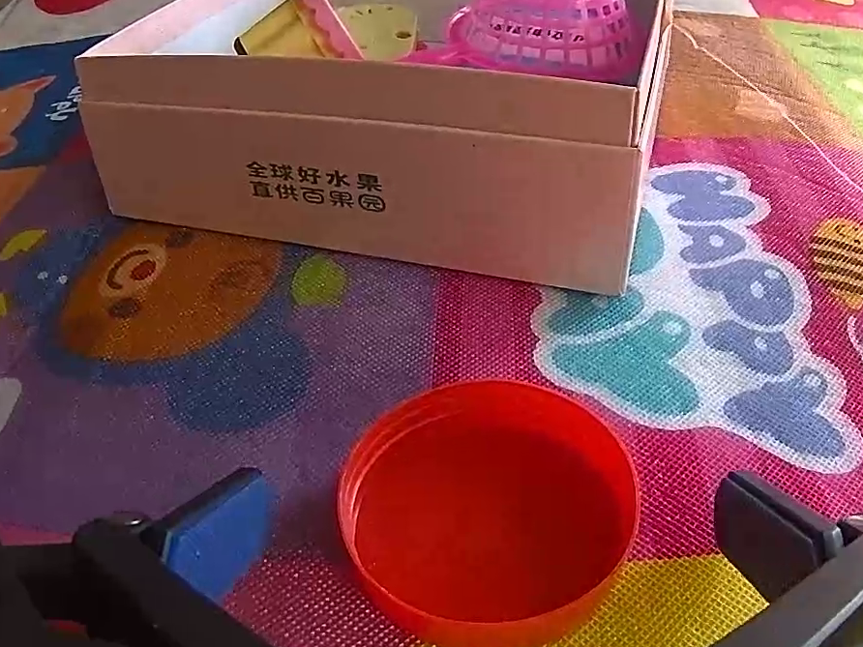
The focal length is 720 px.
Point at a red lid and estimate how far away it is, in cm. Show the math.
Location: (483, 503)
Opposite edges: (339, 516), (638, 516)
Apparent size = 638 - 339 = 299 px
Physical size ≈ 6.1 cm
Distance = focal length * physical size / apparent size = 720 * 6.1 / 299 = 14.7 cm
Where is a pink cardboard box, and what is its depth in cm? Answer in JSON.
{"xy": [516, 175], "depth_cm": 20.2}
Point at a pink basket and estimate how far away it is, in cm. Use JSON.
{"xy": [542, 14], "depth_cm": 25.5}
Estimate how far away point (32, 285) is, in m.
0.232
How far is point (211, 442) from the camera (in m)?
0.180
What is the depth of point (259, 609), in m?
0.143
